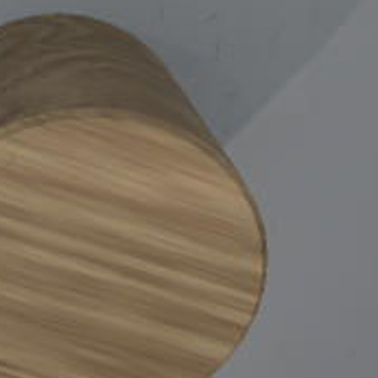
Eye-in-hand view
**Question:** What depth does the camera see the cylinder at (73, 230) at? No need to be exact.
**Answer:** I'd say 13 cm.

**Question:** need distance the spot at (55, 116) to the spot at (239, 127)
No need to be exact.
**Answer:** That's roughly 8 cm.

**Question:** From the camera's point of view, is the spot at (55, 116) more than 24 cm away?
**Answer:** no

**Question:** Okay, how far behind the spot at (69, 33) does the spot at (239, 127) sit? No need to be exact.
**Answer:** Roughly 4 cm.

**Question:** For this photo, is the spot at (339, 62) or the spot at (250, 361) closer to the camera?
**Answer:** Pretty sure it's the spot at (339, 62).

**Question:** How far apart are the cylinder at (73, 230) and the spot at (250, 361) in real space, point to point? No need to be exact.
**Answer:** Around 11 cm, point to point.

